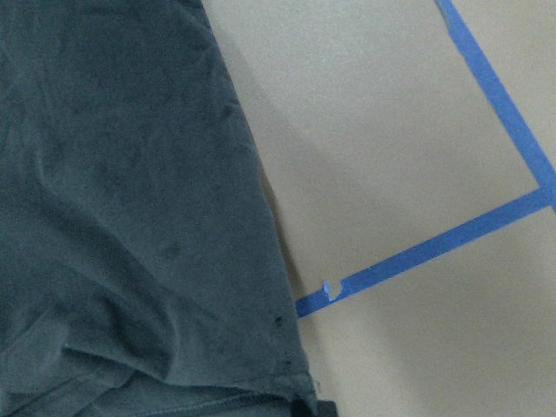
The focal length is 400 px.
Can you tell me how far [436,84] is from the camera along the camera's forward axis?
0.222 m

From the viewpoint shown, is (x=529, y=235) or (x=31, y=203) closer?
(x=529, y=235)

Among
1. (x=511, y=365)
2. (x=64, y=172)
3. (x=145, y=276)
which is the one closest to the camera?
(x=511, y=365)

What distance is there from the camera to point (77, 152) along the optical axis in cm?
25.5

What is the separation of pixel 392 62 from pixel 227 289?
157 mm

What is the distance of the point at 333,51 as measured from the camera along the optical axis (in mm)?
238

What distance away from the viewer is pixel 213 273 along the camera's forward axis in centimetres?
21.8

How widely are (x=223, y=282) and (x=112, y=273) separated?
7.3 centimetres

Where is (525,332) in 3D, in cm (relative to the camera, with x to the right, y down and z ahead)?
(12.4, 6.3, 20.1)

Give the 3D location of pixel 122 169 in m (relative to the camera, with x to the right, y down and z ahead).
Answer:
(-0.096, -0.023, 0.246)

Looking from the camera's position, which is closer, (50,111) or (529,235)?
(529,235)

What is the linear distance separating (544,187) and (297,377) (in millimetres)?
156

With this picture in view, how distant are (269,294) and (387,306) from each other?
0.066 metres

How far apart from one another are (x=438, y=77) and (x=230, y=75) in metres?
0.123

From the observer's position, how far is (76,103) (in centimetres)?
26.2

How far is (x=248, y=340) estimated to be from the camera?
0.675ft

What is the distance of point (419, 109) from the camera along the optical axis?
0.223 metres

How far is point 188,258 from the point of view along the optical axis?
224mm

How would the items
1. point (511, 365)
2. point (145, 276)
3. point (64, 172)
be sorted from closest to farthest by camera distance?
point (511, 365)
point (145, 276)
point (64, 172)

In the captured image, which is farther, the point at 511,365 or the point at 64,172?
the point at 64,172

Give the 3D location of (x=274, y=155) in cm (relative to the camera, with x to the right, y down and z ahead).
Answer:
(-0.3, -3.1, 24.1)

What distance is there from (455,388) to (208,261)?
0.145m

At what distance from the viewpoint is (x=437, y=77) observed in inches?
8.75
